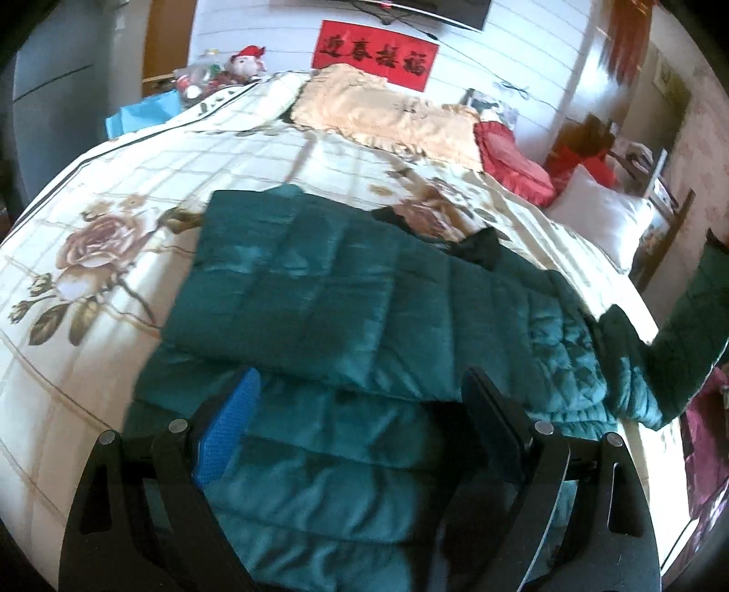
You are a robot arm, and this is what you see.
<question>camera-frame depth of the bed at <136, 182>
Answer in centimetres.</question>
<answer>33.2cm.</answer>
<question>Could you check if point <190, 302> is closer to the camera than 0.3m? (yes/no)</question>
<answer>Yes.</answer>
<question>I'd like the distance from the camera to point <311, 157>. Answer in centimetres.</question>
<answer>44.8cm.</answer>
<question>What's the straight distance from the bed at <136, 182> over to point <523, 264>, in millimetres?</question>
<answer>611mm.</answer>
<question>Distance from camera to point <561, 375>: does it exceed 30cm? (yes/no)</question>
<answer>No.</answer>
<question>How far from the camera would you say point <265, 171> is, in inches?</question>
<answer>16.1in.</answer>
